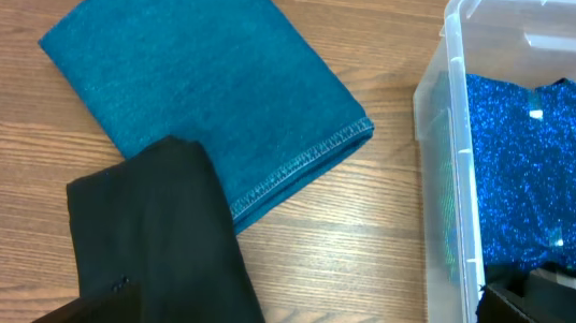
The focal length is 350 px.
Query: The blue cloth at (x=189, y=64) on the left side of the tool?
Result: yes
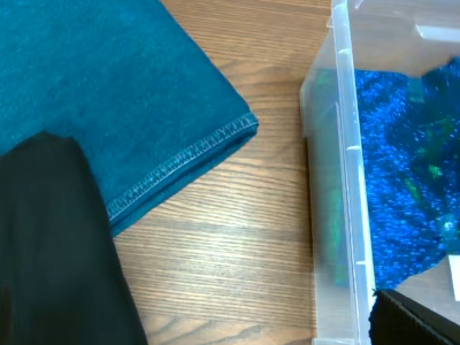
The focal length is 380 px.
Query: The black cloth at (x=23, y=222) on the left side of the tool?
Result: yes
